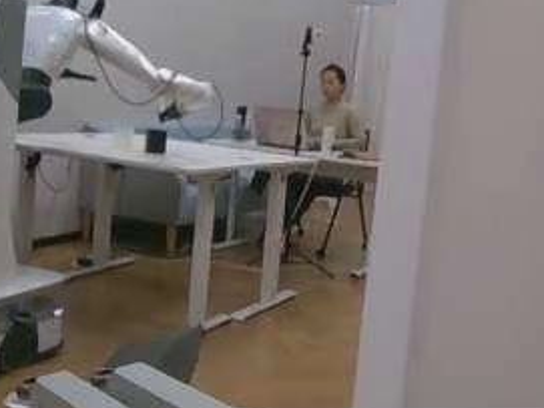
Question: Order pixel column 416, row 31 and pixel column 247, row 382 by distance to the camera: which is closest? Tell me briefly.
Answer: Pixel column 416, row 31 is the nearer one.

Question: Give me the range from the camera to pixel column 217, row 242. Use meters. No need to be exact. Tell me briefly.
Answer: Approximately 5.1 m.

Question: Depth reading at pixel column 167, row 55 (meters)? No need to be exact. Tell me briefly.
Answer: I'd estimate 5.3 m.

Question: distance from camera to pixel column 267, row 398 (meters)? No need to be exact. Tell me briefly.
Answer: It's 2.8 m away.

Question: How far is pixel column 103, row 33 from where the picture was taken (meters)? No need to be exact. Tell me briefly.
Answer: Pixel column 103, row 33 sits about 2.9 m away.

